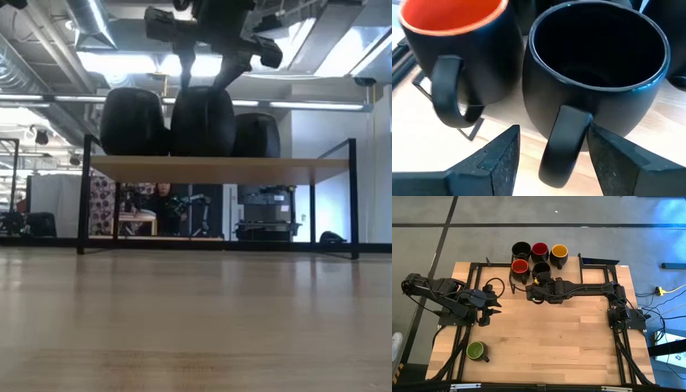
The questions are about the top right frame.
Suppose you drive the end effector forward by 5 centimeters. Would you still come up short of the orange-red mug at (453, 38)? No.
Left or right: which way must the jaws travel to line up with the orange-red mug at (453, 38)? Left.
